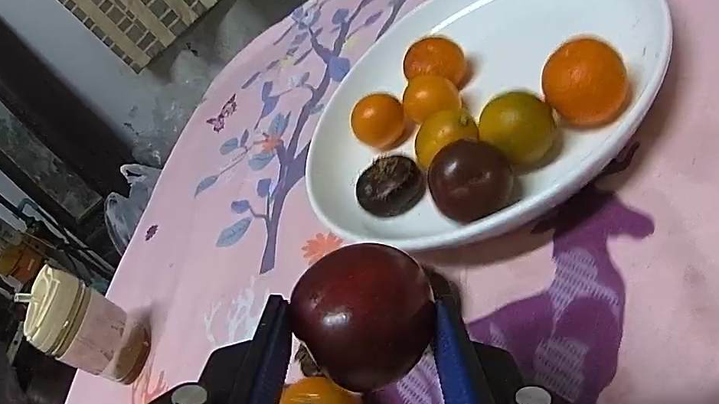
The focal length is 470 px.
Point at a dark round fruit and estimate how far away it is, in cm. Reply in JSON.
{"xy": [468, 174], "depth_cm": 21.1}
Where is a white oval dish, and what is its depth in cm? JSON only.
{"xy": [519, 8], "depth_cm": 32.2}
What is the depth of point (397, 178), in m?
0.27
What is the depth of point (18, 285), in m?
2.51
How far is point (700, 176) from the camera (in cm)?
16.6
